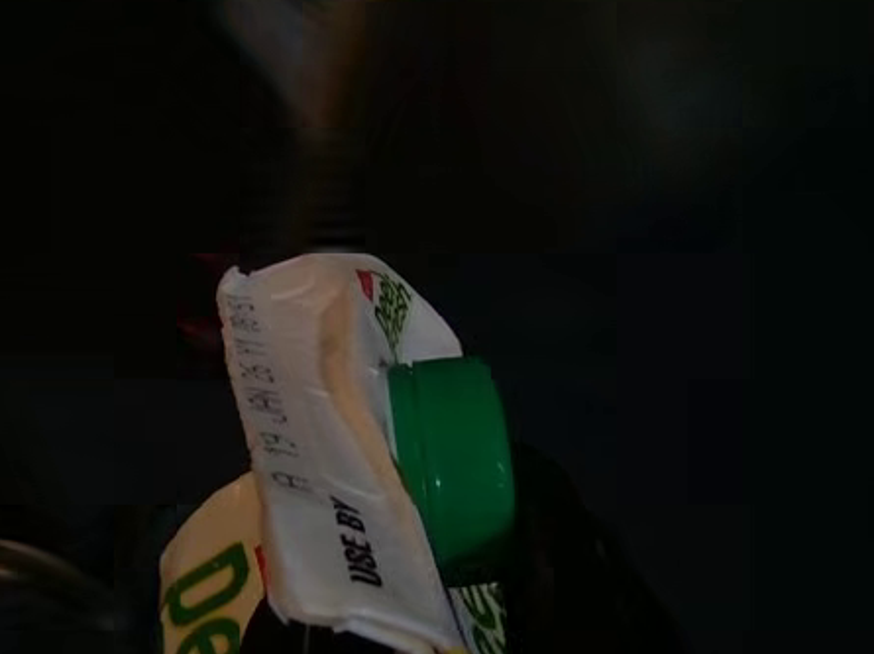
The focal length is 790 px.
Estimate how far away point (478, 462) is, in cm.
7.9
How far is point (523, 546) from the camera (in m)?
0.078
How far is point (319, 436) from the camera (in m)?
0.075
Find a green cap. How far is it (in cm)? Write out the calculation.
Location: (446, 405)
Endpoints: (440, 359), (470, 581)
Size in pixels = sqrt((470 - 440)**2 + (581 - 359)**2) = 224 px
Actual size ~ 2.4 cm
Depth = focal length * actual size / size in pixels = 790 * 2.4 / 224 = 8.5 cm
